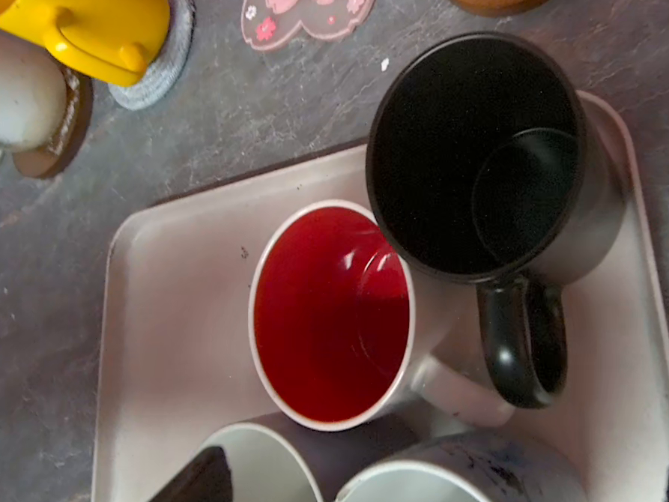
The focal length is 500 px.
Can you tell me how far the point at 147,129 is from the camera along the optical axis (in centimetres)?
45.1

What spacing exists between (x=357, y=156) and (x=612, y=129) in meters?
0.144

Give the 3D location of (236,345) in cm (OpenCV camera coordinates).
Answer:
(-5.9, 5.5, 35.8)

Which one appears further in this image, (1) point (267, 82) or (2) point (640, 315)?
(1) point (267, 82)

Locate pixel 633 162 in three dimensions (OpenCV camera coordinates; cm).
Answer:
(13.4, -3.7, 20.2)

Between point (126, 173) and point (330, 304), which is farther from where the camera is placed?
point (126, 173)

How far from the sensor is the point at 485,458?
0.160m

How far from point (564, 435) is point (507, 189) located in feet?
0.365

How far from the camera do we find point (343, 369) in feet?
0.850

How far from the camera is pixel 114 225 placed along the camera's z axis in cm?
46.2

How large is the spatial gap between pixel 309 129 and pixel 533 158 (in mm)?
162

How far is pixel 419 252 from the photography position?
0.179 m

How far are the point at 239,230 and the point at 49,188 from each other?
0.258 metres

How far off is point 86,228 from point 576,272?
41.8cm

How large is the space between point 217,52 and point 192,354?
21.1 cm

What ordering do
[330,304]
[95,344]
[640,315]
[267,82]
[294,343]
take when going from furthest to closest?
[95,344] → [267,82] → [330,304] → [294,343] → [640,315]

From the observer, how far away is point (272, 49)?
14.58 inches

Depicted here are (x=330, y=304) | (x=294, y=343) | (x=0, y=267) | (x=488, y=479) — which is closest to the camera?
(x=488, y=479)

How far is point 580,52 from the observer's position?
23.3 cm

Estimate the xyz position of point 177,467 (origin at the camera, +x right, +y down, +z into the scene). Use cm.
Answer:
(-9.7, 13.0, 37.9)

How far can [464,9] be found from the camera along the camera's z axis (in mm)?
274

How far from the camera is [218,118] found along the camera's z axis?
1.311ft

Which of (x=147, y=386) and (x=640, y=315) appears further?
(x=147, y=386)
